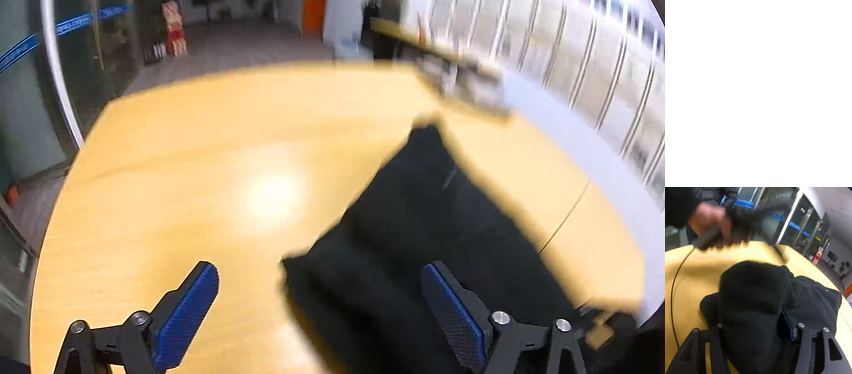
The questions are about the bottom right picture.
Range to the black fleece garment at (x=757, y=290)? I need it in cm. 8.5cm
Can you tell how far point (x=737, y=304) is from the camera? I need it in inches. 3.3in
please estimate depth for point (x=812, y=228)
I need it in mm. 2931mm
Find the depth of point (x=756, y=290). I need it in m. 0.085m
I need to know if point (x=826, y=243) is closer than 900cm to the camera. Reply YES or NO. YES
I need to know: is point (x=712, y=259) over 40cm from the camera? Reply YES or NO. NO
